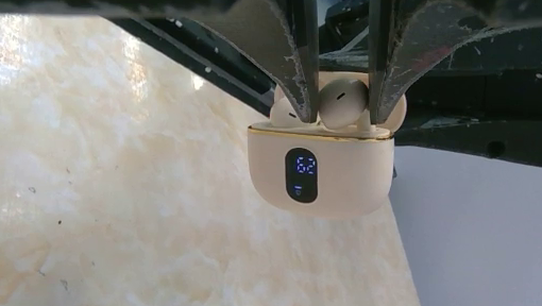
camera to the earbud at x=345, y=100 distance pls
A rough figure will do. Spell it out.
fourteen centimetres

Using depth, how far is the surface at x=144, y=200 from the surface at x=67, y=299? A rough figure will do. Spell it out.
eight centimetres

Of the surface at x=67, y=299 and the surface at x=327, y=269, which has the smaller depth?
the surface at x=67, y=299

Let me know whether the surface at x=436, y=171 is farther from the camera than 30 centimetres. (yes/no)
yes

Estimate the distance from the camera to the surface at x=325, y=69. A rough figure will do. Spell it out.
sixteen centimetres

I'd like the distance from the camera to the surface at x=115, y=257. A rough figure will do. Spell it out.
twenty-five centimetres

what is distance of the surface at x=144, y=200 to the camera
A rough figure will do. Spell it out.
twenty-eight centimetres

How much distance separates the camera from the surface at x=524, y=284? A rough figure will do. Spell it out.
fifty-nine centimetres

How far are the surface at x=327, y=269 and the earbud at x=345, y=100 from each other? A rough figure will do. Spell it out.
thirty-two centimetres

